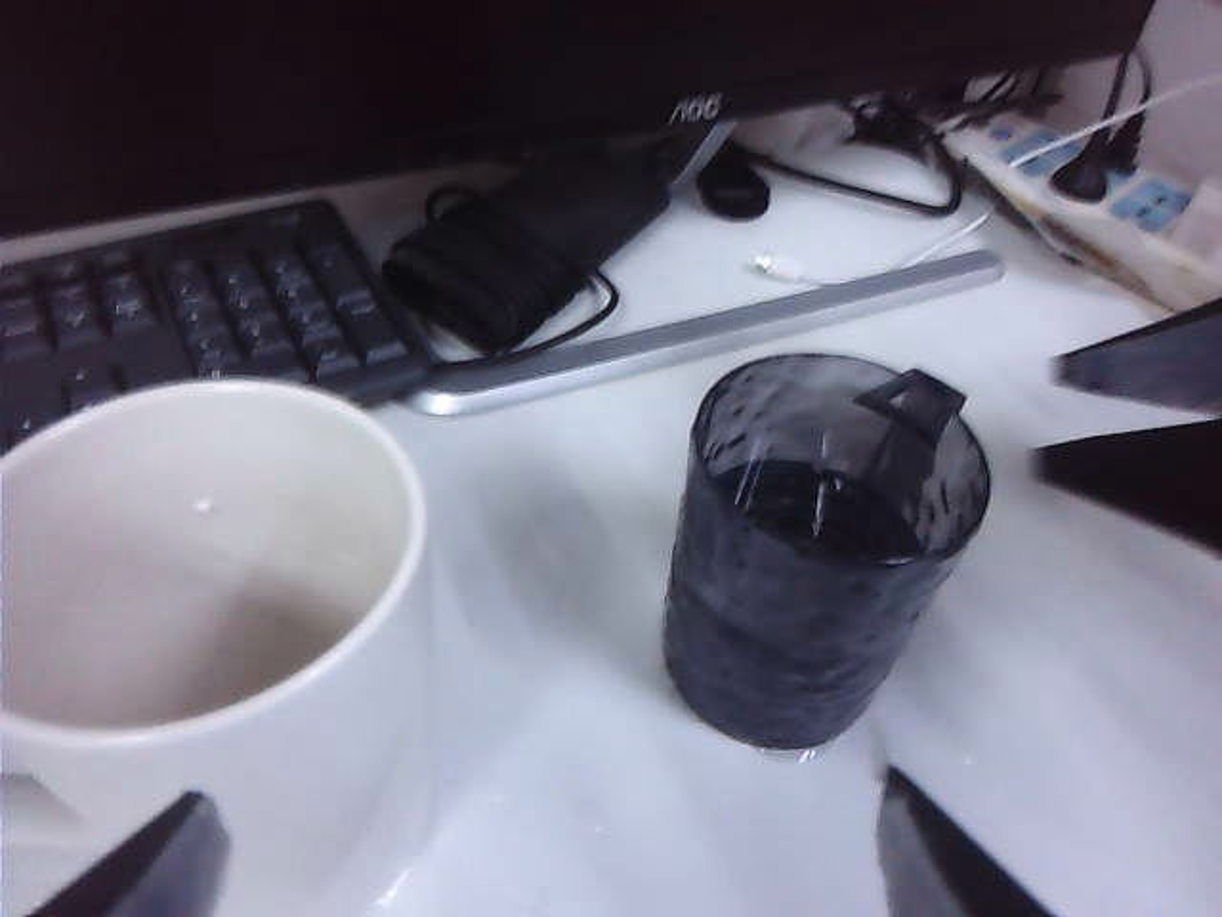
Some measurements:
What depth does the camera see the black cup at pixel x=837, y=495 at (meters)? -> It's 0.245 meters away.
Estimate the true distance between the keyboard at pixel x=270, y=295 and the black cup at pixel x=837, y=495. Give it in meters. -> About 0.248 meters apart.
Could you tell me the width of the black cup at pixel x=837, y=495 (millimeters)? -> Maybe 67 millimeters.
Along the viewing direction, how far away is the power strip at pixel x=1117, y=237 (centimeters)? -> Approximately 46.2 centimeters.
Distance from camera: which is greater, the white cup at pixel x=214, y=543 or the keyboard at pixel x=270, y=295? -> I think the keyboard.
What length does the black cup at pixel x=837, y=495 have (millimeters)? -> 118 millimeters end to end.
